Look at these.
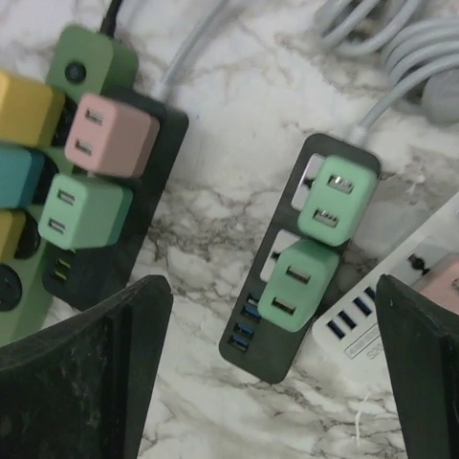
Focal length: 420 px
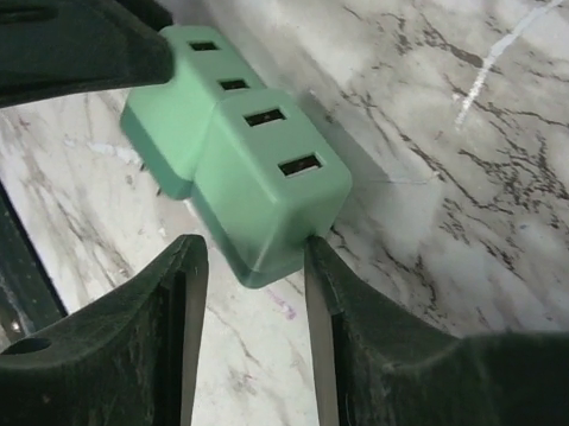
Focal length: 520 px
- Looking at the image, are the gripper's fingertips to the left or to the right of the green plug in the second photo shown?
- Right
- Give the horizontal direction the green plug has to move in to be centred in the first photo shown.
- Left
